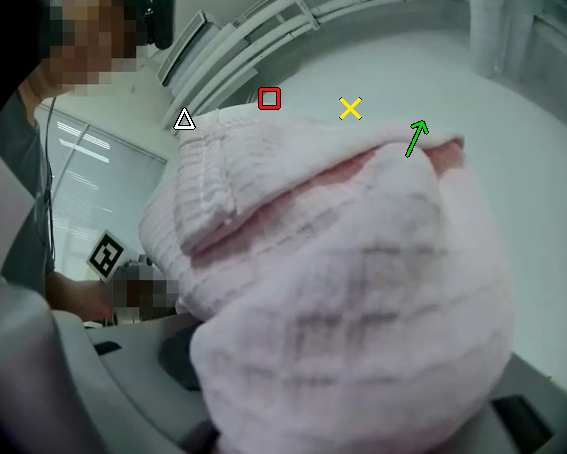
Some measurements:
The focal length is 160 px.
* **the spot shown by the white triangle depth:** 1.471 m.
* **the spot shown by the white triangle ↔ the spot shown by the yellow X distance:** 1.863 m.
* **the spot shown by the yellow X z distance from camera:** 0.599 m.
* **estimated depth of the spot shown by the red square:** 1.086 m.
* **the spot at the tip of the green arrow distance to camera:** 0.393 m.
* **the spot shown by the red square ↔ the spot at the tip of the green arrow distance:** 1.167 m.
